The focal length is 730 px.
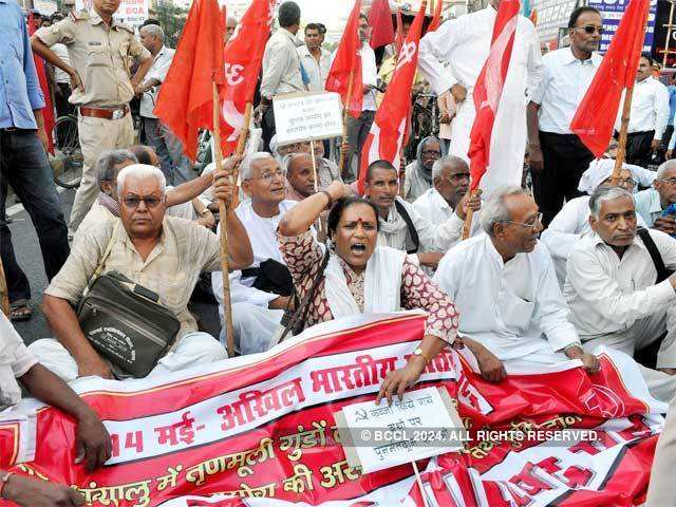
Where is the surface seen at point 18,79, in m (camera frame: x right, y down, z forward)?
(-2.10, -1.14, 4.82)

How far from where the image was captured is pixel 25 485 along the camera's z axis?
222 centimetres

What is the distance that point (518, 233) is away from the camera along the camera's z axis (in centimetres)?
371

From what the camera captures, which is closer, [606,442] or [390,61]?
[606,442]

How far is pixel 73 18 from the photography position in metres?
6.21

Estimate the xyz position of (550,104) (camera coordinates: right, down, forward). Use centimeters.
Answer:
(178, -125, 614)

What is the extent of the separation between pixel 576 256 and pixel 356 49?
308cm

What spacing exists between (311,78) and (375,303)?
21.4 ft

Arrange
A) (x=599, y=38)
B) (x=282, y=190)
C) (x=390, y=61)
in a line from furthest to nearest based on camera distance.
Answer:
(x=390, y=61) → (x=599, y=38) → (x=282, y=190)

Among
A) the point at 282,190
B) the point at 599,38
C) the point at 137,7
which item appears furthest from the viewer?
the point at 137,7

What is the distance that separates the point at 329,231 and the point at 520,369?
1.15 m

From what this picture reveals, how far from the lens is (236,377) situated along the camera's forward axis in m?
3.07

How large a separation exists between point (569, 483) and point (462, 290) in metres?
1.18

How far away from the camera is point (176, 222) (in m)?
3.73

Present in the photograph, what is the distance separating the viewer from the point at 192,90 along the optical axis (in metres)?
3.99

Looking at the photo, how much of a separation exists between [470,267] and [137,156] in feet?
8.07

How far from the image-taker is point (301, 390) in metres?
3.04

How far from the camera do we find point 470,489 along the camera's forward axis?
2754 mm

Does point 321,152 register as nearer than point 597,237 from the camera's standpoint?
No

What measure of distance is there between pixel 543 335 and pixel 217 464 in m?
1.99

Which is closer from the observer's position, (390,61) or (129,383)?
(129,383)

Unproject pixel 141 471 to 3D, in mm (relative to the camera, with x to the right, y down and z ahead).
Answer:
(-749, 830, 2795)

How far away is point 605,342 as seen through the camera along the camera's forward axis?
159 inches
